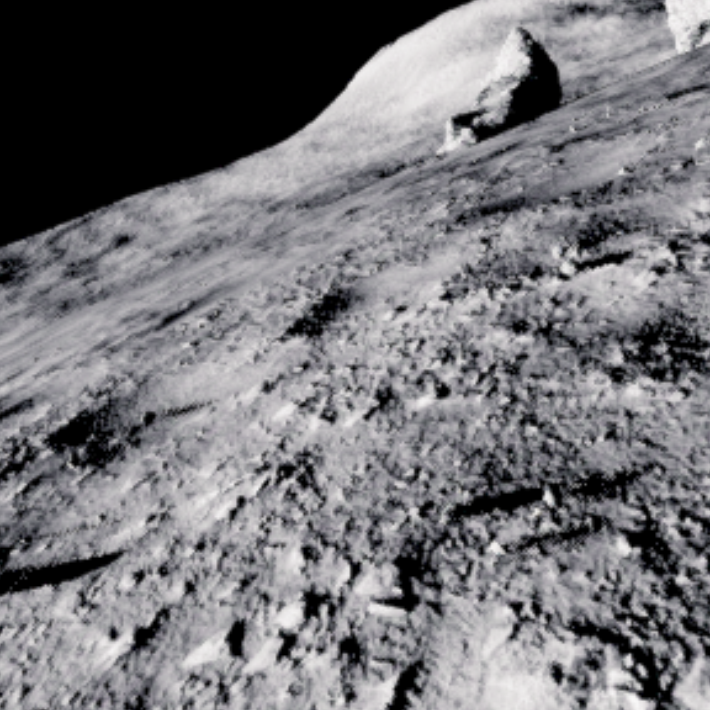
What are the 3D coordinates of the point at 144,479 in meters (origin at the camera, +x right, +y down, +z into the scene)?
(-0.57, 0.31, 2.30)

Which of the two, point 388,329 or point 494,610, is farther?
point 388,329

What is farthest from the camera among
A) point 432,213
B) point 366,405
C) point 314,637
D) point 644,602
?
point 432,213

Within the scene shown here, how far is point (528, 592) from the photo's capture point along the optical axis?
1.10 metres

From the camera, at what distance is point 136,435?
281 centimetres

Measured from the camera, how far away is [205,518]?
1833 millimetres

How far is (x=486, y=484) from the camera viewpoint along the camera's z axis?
1398mm

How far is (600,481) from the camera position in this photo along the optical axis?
124cm

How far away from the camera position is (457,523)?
1.33 metres

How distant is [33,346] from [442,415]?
9.28 meters

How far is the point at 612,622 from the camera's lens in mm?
977

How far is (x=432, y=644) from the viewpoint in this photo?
43.1 inches

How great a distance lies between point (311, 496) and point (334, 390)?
2.02 ft

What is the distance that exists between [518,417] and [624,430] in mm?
261

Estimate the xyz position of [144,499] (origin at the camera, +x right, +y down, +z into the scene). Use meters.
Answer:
(-0.53, 0.34, 2.15)

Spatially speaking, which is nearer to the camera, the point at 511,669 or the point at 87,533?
the point at 511,669

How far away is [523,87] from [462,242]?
14824 mm

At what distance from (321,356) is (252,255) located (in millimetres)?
6417

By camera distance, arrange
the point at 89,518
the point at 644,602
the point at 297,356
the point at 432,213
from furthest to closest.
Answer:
1. the point at 432,213
2. the point at 297,356
3. the point at 89,518
4. the point at 644,602

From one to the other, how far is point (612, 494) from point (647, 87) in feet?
28.1

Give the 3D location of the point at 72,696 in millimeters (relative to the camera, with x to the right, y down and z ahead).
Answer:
(-439, 513, 1405)

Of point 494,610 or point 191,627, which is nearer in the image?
point 494,610

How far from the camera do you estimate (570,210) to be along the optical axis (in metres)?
3.07
